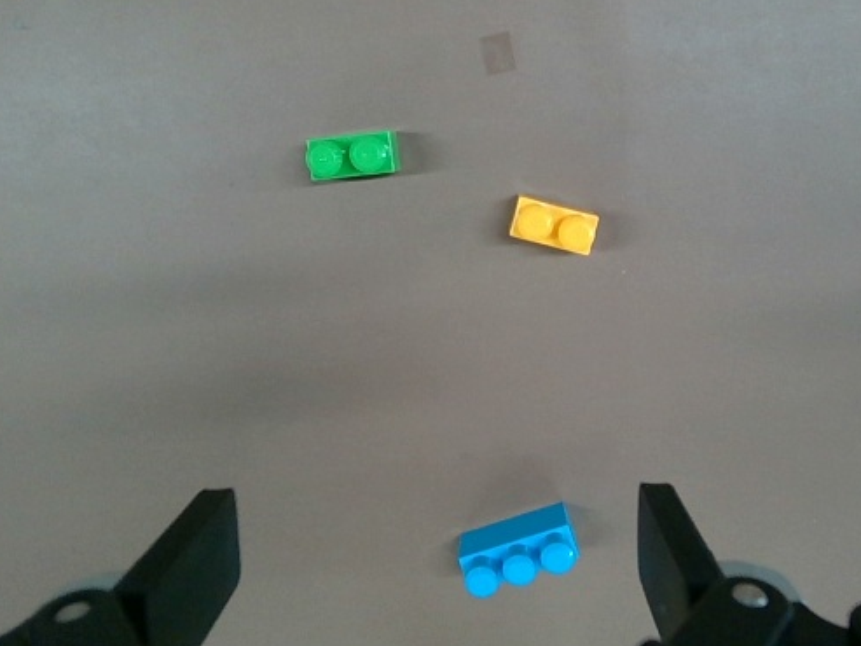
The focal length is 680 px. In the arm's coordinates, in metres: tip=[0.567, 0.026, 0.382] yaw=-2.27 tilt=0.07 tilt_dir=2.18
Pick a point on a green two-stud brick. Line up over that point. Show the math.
Green two-stud brick: pixel (357, 156)
Spot straight below the gripper: (479, 247)
Offset right in the image ≈ -0.086 m
Offset up in the image ≈ 0.077 m
Image right, in the arm's axes = (cos(yaw), sin(yaw)) = (cos(-2.27), sin(-2.27)) = (-0.644, -0.765)
Image up, in the arm's axes = (-sin(yaw), cos(yaw)) = (0.765, -0.644)
Move = offset right · image right + offset up · image up = -0.086 · (-0.644, -0.765) + 0.077 · (0.765, -0.644) = (0.114, 0.016) m
New position = tip + move = (0.567, 0.026) + (0.114, 0.016) = (0.681, 0.042) m
Length of the move = √(0.114² + 0.016²) = 0.115 m
Lined up before moving (within 0.02 m)? 0.115 ≥ 0.02, so no
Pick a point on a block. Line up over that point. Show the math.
Block: pixel (523, 545)
Spot straight below the gripper: (479, 247)
Offset right in the image ≈ 0.030 m
Offset up in the image ≈ -0.233 m
Image right, in the arm's axes = (cos(yaw), sin(yaw)) = (cos(-2.27), sin(-2.27)) = (-0.644, -0.765)
Image up, in the arm's axes = (-sin(yaw), cos(yaw)) = (0.765, -0.644)
Move = offset right · image right + offset up · image up = 0.030 · (-0.644, -0.765) + (-0.233) · (0.765, -0.644) = (-0.198, 0.127) m
New position = tip + move = (0.567, 0.026) + (-0.198, 0.127) = (0.369, 0.153) m
Length of the move = √((-0.198)² + 0.127²) = 0.235 m
Lined up before moving (within 0.02 m)? 0.235 ≥ 0.02, so no
